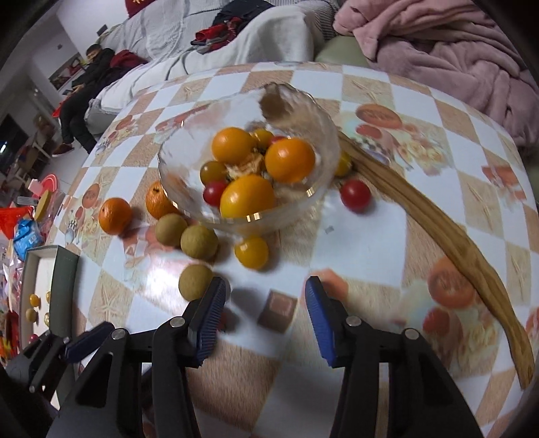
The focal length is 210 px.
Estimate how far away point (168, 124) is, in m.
0.238
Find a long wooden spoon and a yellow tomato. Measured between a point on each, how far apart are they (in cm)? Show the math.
Long wooden spoon: at (438, 229), depth ≈ 11.0 cm
Yellow tomato: at (252, 252), depth ≈ 12.5 cm
Gap in the image plane ≈ 13.3 cm
Depth gap = 12.5 - 11.0 = 1.5 cm
Total distance = √(gap in the image plane² + depth gap²) = √(13.3² + 1.5²) = 13.4 cm
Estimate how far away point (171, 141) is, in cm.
13.9
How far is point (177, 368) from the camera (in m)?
0.051
